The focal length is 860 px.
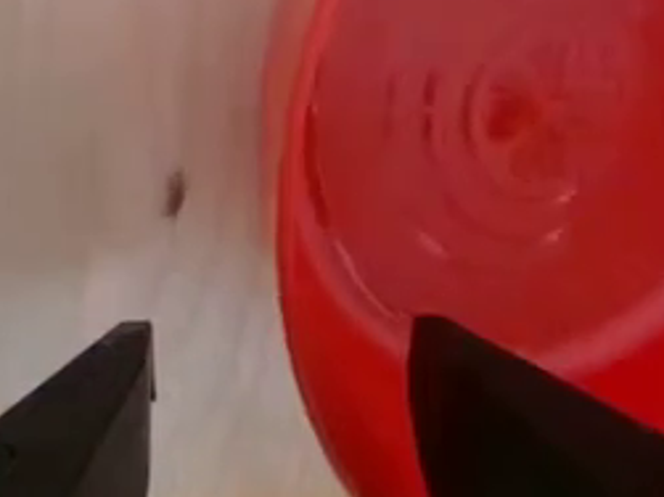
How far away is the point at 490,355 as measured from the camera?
0.096 metres

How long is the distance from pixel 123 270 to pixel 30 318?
1.5 cm

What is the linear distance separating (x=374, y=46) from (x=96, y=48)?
0.040 m

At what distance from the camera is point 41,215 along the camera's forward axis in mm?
118

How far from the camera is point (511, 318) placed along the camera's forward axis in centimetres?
14.7

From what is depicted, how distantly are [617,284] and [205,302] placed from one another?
7.0 cm

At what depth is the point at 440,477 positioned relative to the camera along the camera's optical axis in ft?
0.320

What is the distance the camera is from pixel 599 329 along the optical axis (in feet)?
0.502

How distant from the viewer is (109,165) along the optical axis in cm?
12.0

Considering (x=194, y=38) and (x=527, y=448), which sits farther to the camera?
(x=194, y=38)

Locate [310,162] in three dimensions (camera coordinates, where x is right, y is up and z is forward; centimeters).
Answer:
(-0.3, 1.3, 12.6)

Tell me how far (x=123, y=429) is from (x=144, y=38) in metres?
0.060

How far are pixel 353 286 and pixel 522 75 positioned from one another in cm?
4.2

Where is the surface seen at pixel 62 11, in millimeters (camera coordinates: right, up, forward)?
(-37, 32, 111)

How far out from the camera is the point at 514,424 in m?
0.081

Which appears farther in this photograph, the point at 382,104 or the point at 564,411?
the point at 382,104

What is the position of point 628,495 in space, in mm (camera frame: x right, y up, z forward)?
(21, -18, 67)

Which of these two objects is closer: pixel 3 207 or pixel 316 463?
pixel 3 207

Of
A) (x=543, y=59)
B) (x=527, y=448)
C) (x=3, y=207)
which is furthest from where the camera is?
(x=543, y=59)

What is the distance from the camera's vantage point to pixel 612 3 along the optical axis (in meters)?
0.138

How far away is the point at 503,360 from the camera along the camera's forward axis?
0.312 feet

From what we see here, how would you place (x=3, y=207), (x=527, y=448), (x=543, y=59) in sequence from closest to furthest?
(x=527, y=448) → (x=3, y=207) → (x=543, y=59)
